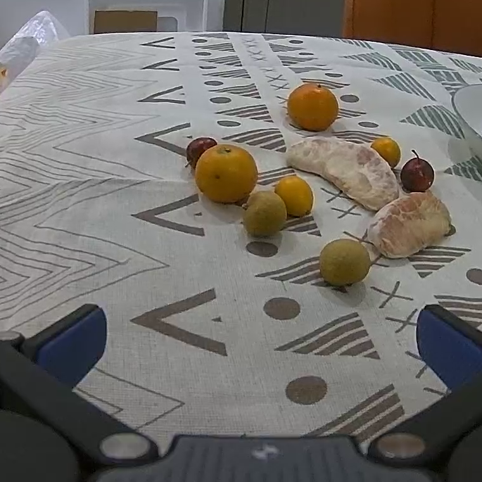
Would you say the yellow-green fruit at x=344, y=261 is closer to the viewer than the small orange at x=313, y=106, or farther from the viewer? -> closer
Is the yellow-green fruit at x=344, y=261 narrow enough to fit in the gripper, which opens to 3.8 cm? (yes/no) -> Yes.
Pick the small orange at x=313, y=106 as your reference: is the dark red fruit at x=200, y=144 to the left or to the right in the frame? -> left
